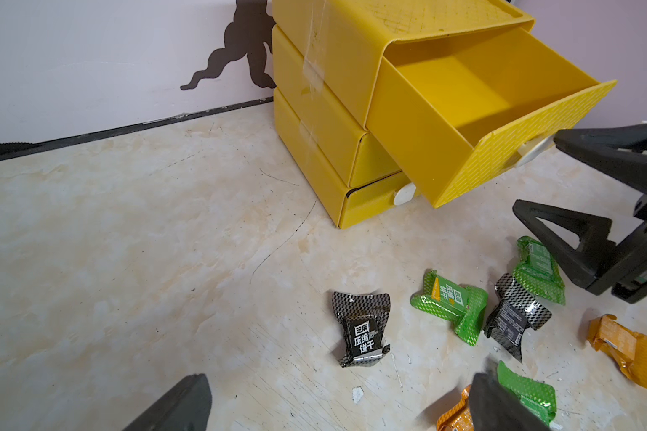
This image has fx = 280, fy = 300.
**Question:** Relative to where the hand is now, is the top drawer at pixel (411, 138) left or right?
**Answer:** right

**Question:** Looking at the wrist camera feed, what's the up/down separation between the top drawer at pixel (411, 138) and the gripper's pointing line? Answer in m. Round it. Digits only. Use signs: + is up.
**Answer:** +0.05

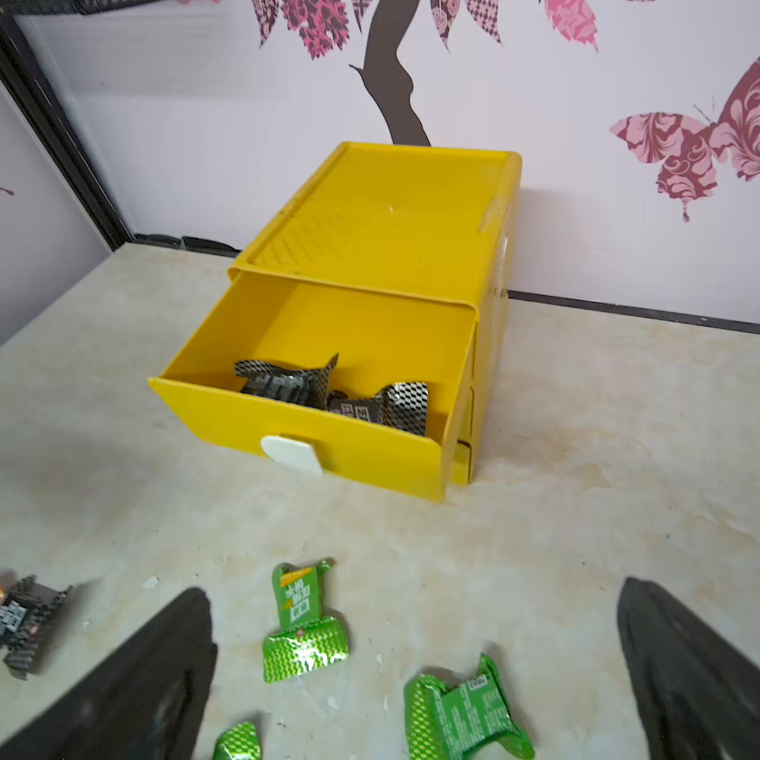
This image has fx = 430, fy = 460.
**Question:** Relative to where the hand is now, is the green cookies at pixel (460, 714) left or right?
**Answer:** right

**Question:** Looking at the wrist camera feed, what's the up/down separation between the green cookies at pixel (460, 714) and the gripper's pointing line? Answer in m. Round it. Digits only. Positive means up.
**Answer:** -0.26

